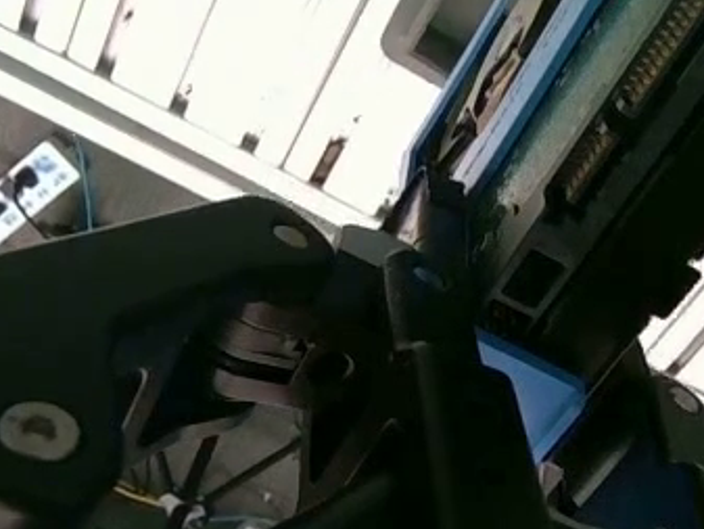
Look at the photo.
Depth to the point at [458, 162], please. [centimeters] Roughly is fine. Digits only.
17
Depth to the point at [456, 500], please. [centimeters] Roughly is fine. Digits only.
8
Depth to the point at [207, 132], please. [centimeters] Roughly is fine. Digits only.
45
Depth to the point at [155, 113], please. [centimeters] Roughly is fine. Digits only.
45
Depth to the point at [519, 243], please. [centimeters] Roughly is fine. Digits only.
12
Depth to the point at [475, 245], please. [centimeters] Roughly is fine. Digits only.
14
